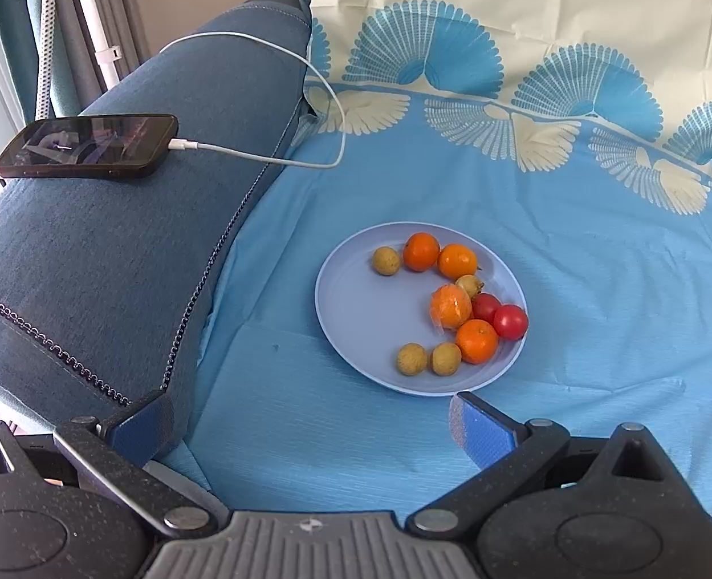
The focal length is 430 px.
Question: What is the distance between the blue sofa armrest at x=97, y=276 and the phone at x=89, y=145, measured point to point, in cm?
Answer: about 11.8 centimetres

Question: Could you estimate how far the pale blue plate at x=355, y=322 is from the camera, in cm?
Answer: about 36.7 centimetres

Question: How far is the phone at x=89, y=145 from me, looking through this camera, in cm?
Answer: about 26.7 centimetres

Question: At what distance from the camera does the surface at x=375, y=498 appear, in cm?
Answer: about 27.2 centimetres

